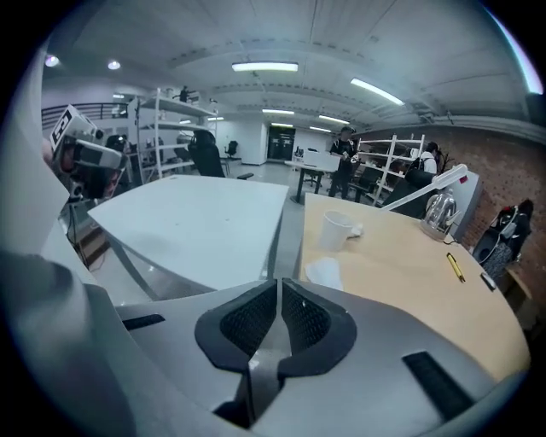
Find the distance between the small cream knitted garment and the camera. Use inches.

I don't see a small cream knitted garment.

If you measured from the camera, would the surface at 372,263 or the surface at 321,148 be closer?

The surface at 372,263.

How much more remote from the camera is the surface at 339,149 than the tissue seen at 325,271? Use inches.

77.6 inches.

